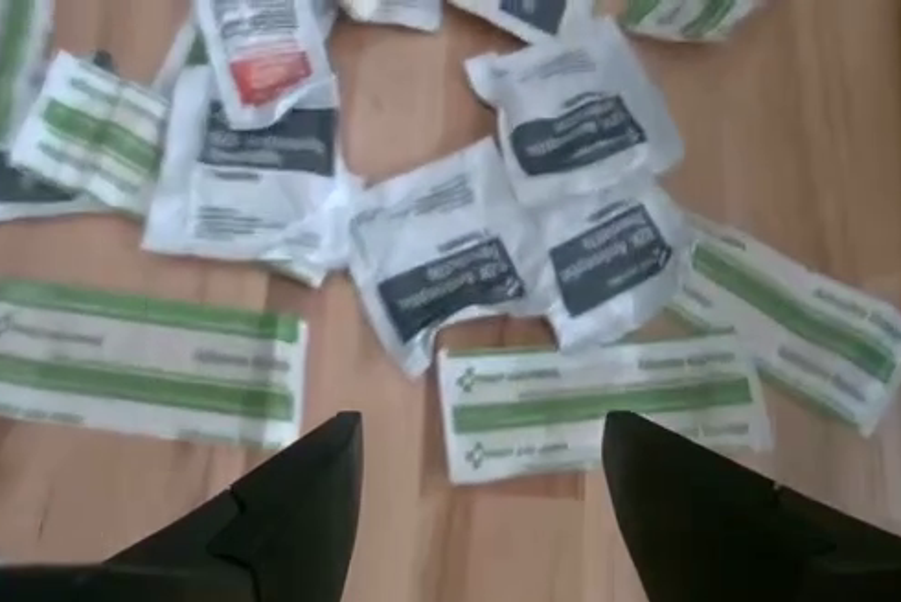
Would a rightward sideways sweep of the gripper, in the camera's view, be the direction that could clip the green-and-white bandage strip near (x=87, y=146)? no
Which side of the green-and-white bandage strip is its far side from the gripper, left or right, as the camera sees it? left
